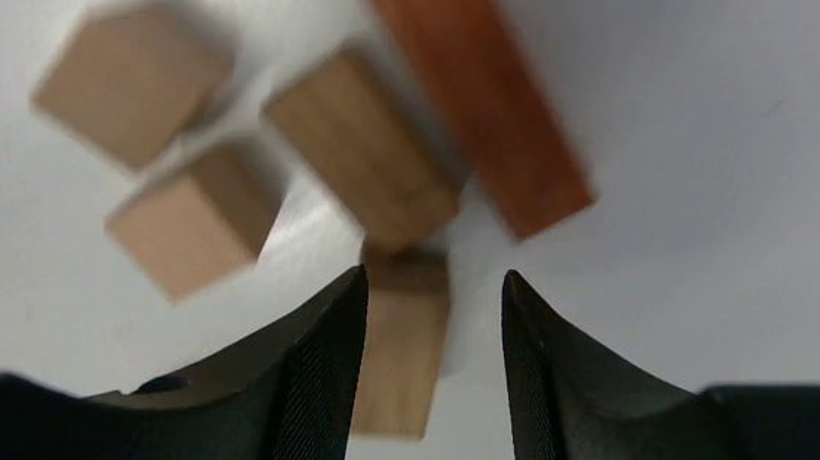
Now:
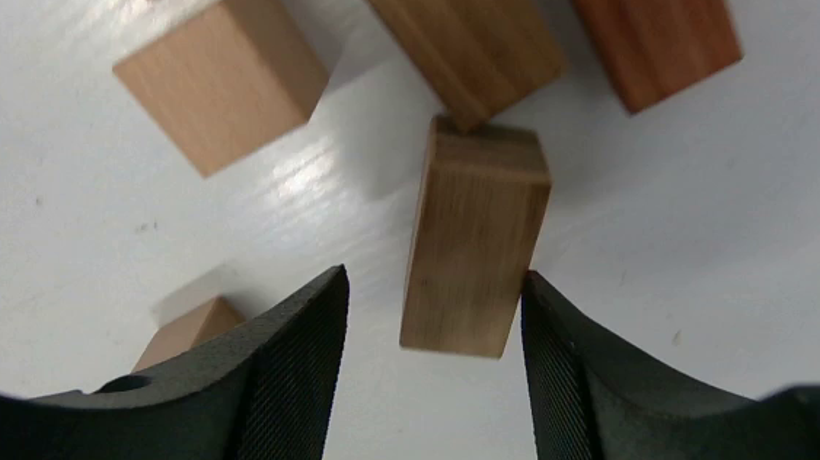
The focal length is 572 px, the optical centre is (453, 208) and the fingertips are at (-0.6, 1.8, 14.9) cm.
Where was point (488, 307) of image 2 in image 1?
[409, 395]
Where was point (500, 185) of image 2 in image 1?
[412, 301]
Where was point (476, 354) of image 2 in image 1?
[401, 435]
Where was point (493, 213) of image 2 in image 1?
[407, 323]
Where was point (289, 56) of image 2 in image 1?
[243, 207]
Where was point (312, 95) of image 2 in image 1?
[261, 234]
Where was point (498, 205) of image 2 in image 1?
[412, 316]
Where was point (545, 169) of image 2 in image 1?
[447, 288]
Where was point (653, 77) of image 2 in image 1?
[530, 215]
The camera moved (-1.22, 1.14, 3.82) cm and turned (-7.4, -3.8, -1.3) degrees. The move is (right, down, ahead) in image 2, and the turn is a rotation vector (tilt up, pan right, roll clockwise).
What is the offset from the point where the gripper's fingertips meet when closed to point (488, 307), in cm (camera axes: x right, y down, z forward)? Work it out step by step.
Match in image 1: (409, 395)
Lens distortion: small
With the camera's turn undone = (409, 395) rotated by (7.4, 3.8, 1.3) degrees = (445, 315)
Shift in x = 445 − 488 = -43 px
Pixels from centre = 445 − 453 = -8 px
Depth = (focal length × move right − pixels from centre × move ahead) / shift = (572 × (-1.22) − (-8) × 3.82) / (-43) = (-697.84 − (-30.56)) / (-43) = -667.28 / (-43) = 15.5 cm
Right of the camera = (x − centre x) × depth / focal length = (488 − 453) × 15.5 / 572 = 0.9 cm
Down from the camera = (y − centre y) × depth / focal length = (307 − 208) × 15.5 / 572 = 2.7 cm
Offset = (right, down, depth) − fingertips = (0.9, 2.7, 15.5) − (-0.6, 1.8, 14.9) = (1.5, 0.9, 0.6) cm
Between the fingers? maybe
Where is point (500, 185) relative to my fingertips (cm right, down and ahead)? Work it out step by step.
Match in image 1: (412, 301)
Lens distortion: small
With the camera's turn undone = (412, 301) rotated by (7.4, 3.8, 1.3) degrees = (449, 226)
Shift in x = 449 − 500 = -51 px
Pixels from centre = 449 − 453 = -4 px
Depth = (focal length × move right − pixels from centre × move ahead) / shift = (572 × (-1.22) − (-4) × 3.82) / (-51) = (-697.84 − (-15.28)) / (-51) = -682.56 / (-51) = 13.4 cm
Right of the camera = (x − centre x) × depth / focal length = (500 − 453) × 13.4 / 572 = 1.1 cm
Down from the camera = (y − centre y) × depth / focal length = (185 − 208) × 13.4 / 572 = -0.5 cm
Offset = (right, down, depth) − fingertips = (1.1, -0.5, 13.4) − (-0.6, 1.8, 14.9) = (1.7, -2.3, -1.5) cm
Between the fingers? no
